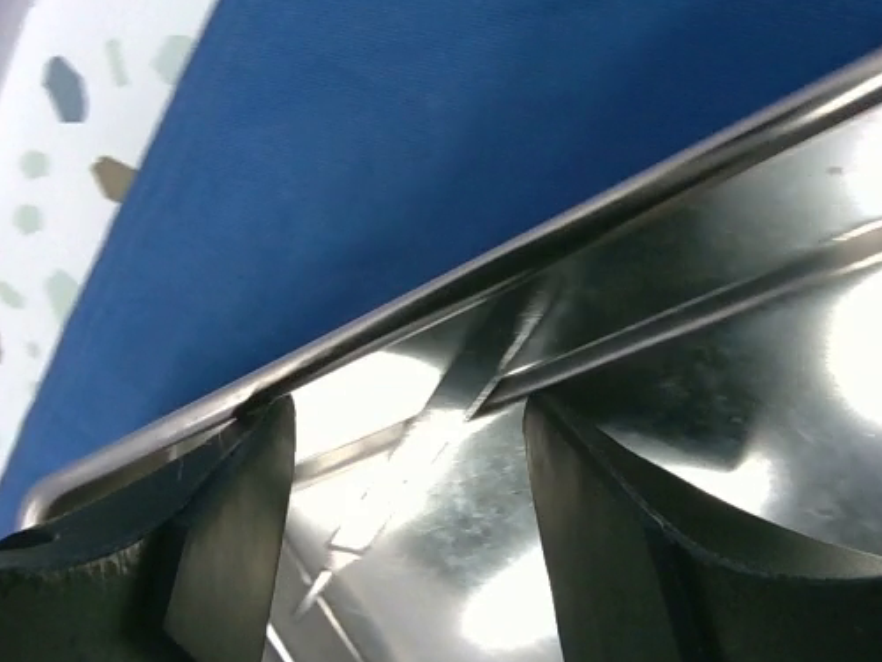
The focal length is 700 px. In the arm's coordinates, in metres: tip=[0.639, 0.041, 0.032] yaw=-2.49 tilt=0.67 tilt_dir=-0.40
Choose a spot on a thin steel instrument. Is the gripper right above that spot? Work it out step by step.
Thin steel instrument: pixel (429, 424)
Spot straight below the gripper: (418, 403)
Offset right in the picture ~ 0.002 m
Offset up in the picture ~ -0.006 m
Picture right, in the arm's axes = (cos(yaw), sin(yaw)) = (cos(-2.49), sin(-2.49)) = (-0.795, -0.606)
Picture up, in the arm's axes = (-sin(yaw), cos(yaw)) = (0.606, -0.795)
Move = offset right * picture right + offset up * picture up = 0.002 * (-0.795, -0.606) + (-0.006) * (0.606, -0.795) = (-0.005, 0.004) m
Goal = tip + move = (0.639, 0.041) + (-0.005, 0.004) = (0.634, 0.045) m
Length of the move = sqrt((-0.005)**2 + 0.004**2) = 0.006 m
Lined up (within 0.02 m)? 0.006 < 0.02, so yes
